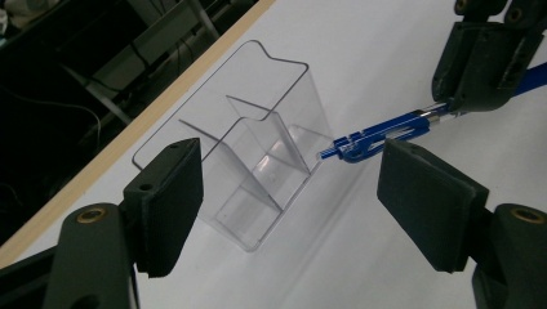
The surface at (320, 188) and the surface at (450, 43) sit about 5.4 inches from each other.
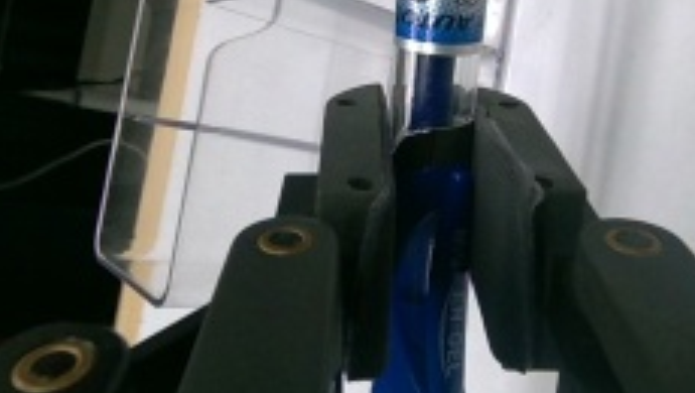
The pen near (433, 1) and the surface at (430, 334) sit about 2.0 inches from each other.
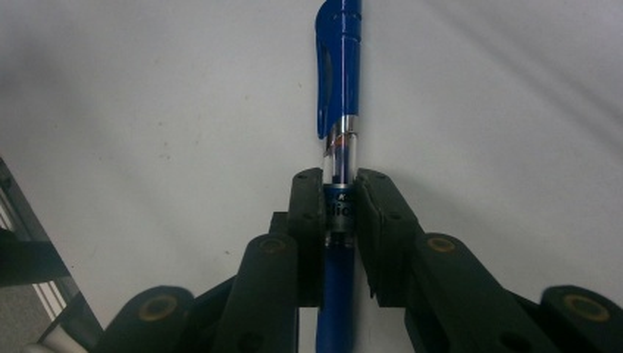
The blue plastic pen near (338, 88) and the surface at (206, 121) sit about 2.6 inches from each other.
